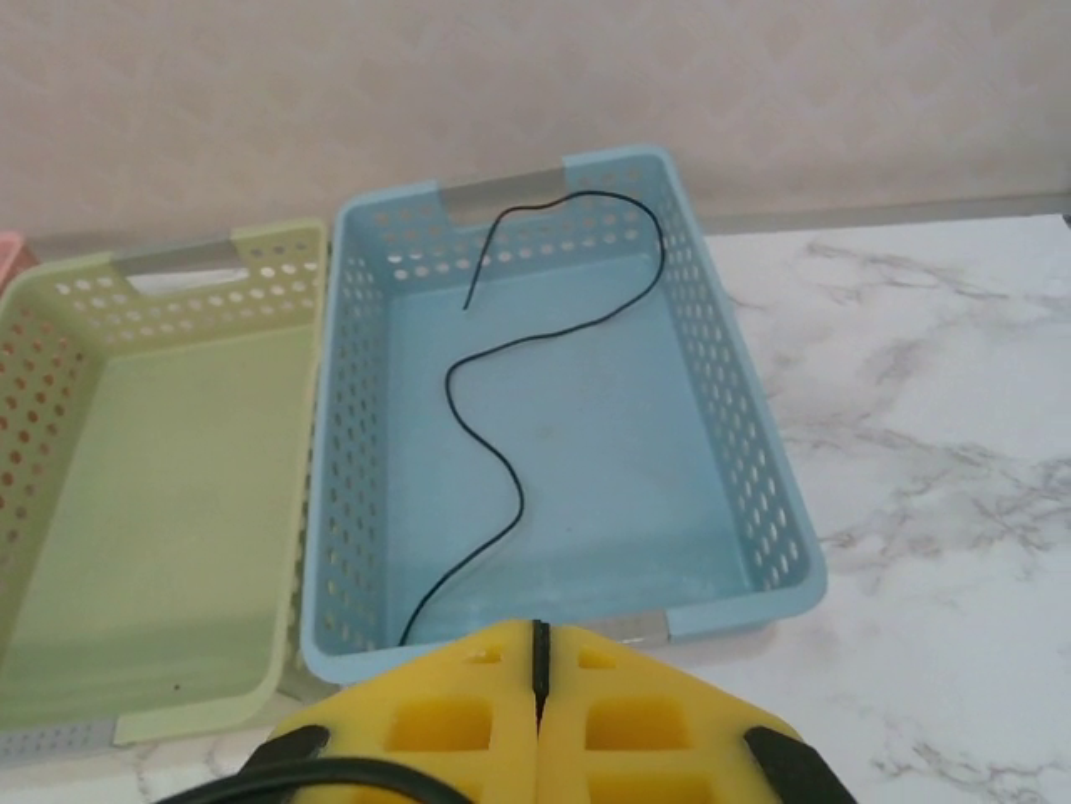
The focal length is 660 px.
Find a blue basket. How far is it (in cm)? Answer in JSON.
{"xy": [663, 528], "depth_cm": 35.4}
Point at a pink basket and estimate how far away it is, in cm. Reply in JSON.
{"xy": [17, 258], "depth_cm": 43.1}
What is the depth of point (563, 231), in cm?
44.4
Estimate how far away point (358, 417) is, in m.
0.37
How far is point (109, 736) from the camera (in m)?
0.25
